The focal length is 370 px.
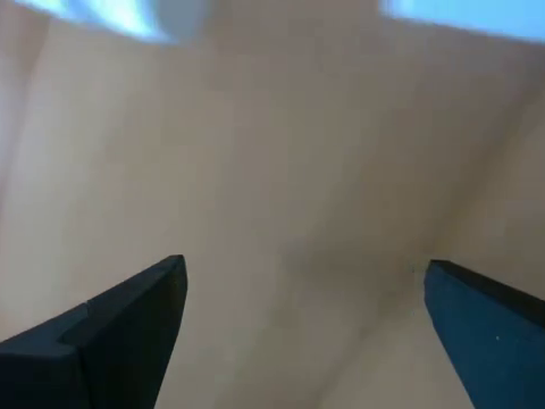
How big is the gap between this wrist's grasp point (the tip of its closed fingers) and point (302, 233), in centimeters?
1.8

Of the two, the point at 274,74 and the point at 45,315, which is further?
the point at 45,315

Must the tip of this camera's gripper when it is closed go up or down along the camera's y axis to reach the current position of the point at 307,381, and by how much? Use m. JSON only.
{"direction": "down", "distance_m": 0.046}

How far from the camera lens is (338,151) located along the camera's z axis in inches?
4.55

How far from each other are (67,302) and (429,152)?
15.1 cm

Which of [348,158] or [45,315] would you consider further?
[45,315]

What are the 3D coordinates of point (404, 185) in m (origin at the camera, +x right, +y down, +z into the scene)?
(0.041, -0.006, 0.113)

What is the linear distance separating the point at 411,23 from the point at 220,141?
67 mm

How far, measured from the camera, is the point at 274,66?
114mm

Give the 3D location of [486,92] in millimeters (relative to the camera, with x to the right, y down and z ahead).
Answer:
(60, -31, 103)

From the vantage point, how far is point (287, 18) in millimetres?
110

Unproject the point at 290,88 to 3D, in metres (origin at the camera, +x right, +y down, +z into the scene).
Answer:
(0.005, -0.036, 0.114)

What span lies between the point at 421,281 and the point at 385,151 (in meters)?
0.044

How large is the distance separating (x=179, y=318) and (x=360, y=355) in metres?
0.068

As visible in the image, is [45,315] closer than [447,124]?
No

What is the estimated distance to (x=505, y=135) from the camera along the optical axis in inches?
4.10

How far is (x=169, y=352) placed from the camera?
0.093 metres

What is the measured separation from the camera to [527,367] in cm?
6.9

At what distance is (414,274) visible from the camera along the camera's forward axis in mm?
119

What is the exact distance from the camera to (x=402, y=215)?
0.116 meters

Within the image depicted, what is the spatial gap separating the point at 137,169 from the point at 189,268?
0.040m

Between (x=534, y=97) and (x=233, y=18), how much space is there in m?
0.089

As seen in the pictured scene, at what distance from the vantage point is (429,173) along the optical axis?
11.1cm

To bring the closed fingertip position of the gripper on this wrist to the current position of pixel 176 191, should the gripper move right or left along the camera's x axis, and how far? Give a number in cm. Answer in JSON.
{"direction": "left", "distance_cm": 4.4}

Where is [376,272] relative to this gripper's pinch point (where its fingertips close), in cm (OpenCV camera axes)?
(2.4, 0.2, 1.2)
